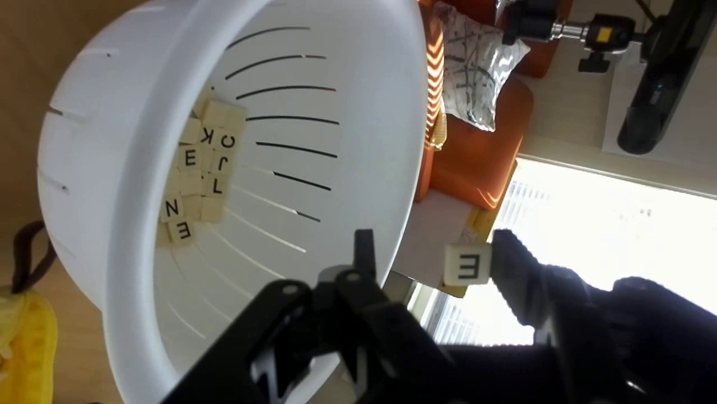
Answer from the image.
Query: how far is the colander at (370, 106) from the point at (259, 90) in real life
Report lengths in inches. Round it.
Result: The distance is about 3 in.
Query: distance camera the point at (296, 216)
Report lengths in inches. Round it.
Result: It's about 14 in away.
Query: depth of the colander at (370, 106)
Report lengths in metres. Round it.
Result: It's roughly 0.31 m from the lens.
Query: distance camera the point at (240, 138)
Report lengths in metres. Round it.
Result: Somewhere near 0.34 m.
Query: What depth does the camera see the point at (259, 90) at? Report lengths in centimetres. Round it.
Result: 32 cm from the camera.
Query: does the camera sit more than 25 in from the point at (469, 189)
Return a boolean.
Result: true
